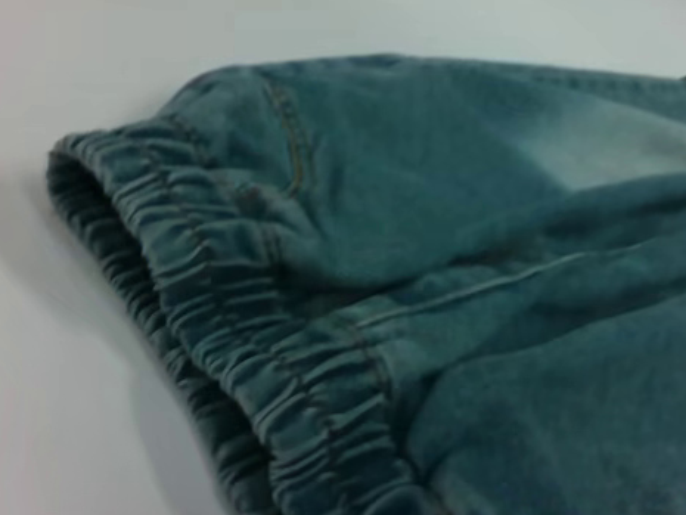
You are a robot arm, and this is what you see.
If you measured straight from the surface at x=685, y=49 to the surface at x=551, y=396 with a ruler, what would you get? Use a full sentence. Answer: The surface at x=685, y=49 and the surface at x=551, y=396 sit about 51.0 cm from each other.
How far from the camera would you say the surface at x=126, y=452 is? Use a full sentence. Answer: In camera coordinates, the surface at x=126, y=452 has a depth of 23.7 cm.
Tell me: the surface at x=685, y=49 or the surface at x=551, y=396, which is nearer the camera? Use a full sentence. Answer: Comparing the surface at x=685, y=49 with the surface at x=551, y=396, the nearer to the camera is the surface at x=551, y=396.
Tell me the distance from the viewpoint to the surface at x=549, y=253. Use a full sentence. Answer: From the viewpoint of this photo, the surface at x=549, y=253 is 35.7 cm away.
